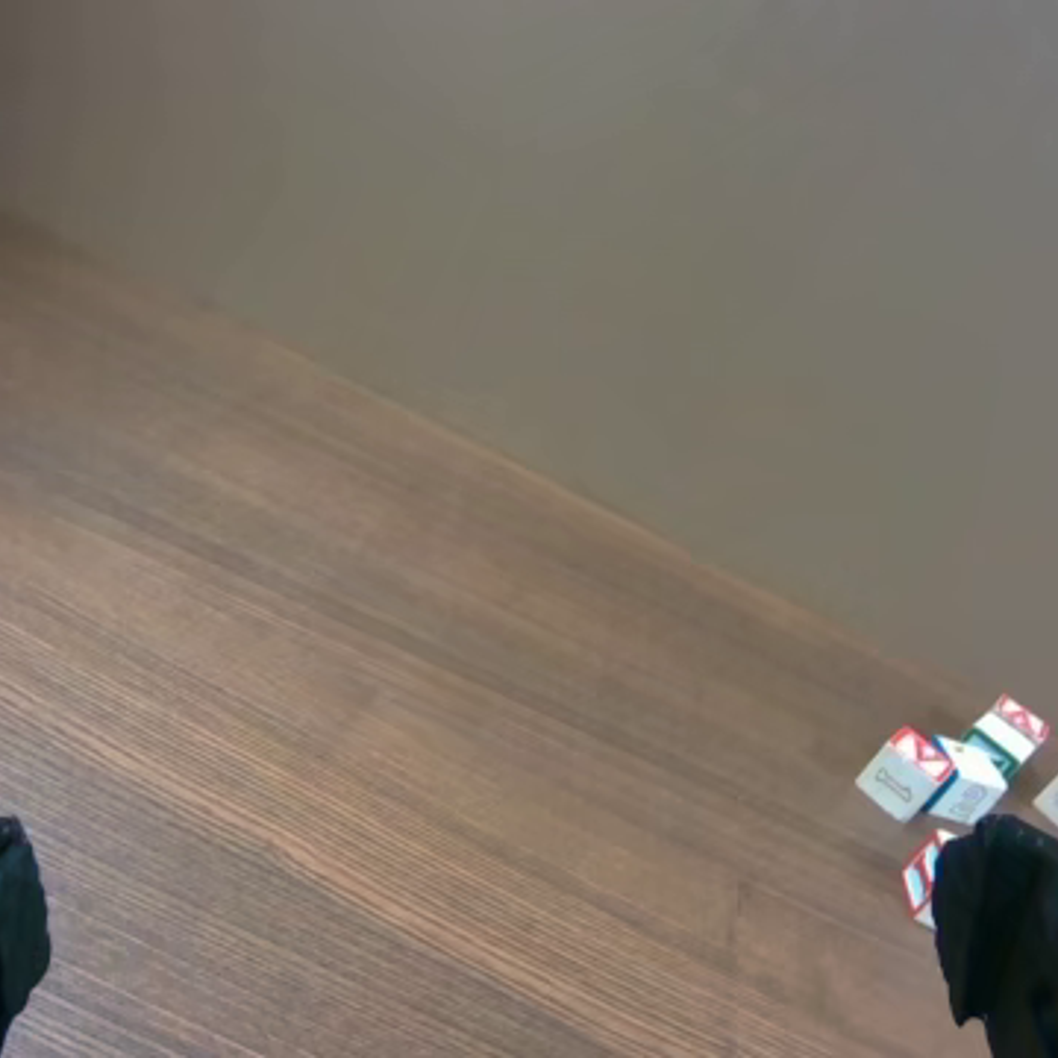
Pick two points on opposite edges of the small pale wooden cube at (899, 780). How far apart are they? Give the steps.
True span ≈ 3.9 cm
Edges: (880, 803), (932, 743)
Apparent span = √((932 − 880)² + (803 − 743)²) = 79 px
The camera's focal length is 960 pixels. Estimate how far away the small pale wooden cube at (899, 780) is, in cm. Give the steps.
Distance from the camera = focal length × true span ÷ apparent span = 960 × 3.9 ÷ 79 = 47.4 cm
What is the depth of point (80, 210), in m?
0.646
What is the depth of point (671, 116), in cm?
53.8
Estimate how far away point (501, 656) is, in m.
0.446
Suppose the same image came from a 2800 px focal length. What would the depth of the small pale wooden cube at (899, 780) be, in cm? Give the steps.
Distance from the camera = focal length × true span ÷ apparent span = 2800 × 3.9 ÷ 79 = 138.2 cm
